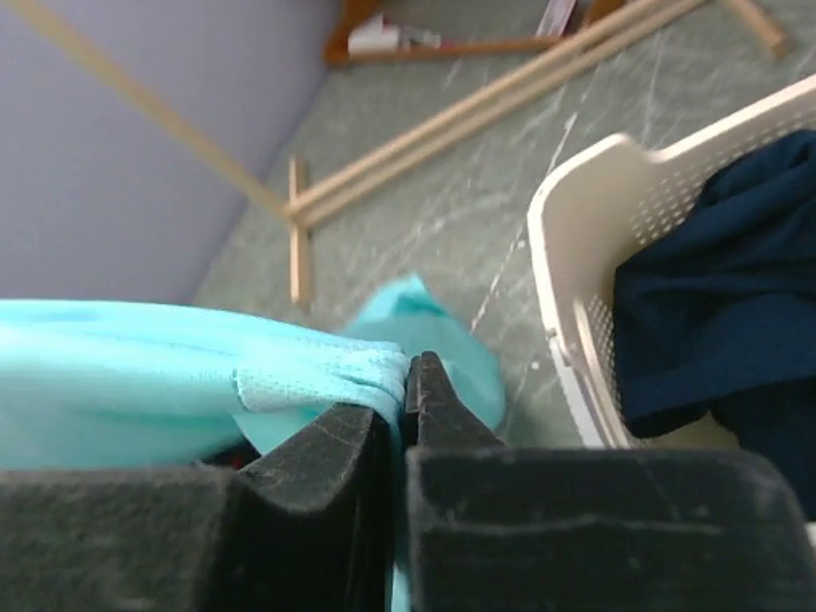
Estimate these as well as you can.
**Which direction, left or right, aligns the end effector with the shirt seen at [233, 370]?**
Left.

